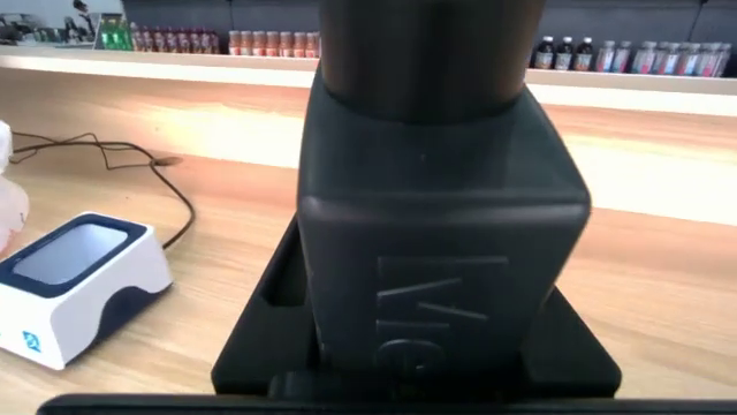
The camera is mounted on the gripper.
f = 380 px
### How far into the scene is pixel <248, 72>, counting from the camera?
48.4 cm

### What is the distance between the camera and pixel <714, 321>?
33.1 cm

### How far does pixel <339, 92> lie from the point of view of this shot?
5.7 cm

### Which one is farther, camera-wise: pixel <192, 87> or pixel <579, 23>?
pixel <579, 23>

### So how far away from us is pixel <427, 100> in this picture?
5.3 cm

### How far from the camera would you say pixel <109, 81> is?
68.1 cm

